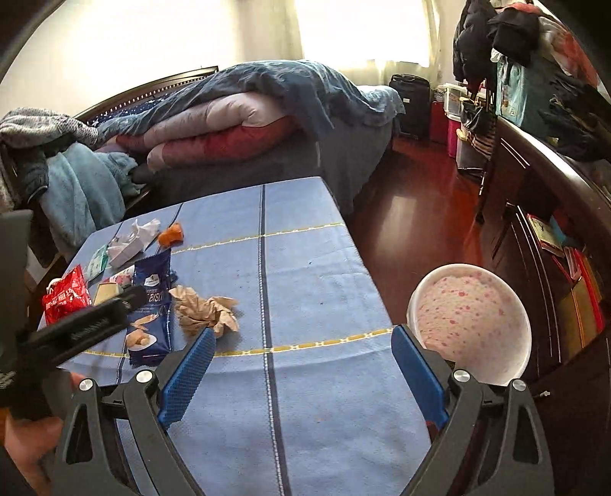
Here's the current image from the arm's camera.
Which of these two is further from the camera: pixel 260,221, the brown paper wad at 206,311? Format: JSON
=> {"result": "pixel 260,221"}
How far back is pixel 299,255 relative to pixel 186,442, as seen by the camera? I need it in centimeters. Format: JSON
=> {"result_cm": 14}
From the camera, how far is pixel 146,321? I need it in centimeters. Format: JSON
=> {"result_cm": 20}
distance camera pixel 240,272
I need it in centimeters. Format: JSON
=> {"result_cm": 25}
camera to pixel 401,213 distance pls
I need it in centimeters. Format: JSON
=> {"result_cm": 118}
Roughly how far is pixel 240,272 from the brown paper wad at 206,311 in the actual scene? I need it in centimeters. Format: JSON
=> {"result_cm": 8}
